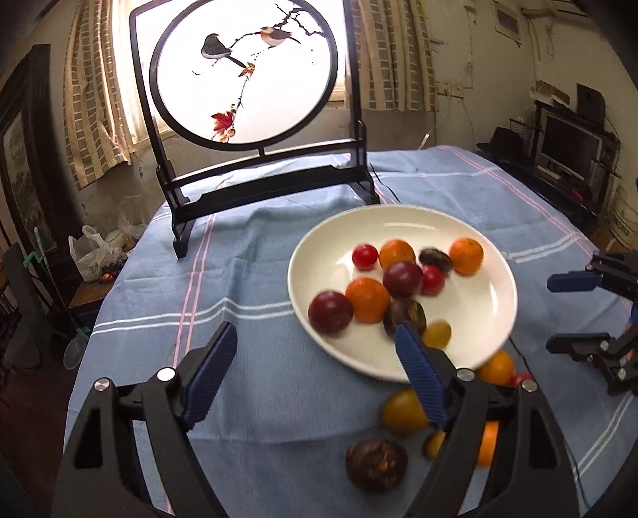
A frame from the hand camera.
brown passion fruit pixel: 376,464
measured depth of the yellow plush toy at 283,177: No yellow plush toy in this image.
small yellow-green fruit pixel: 437,334
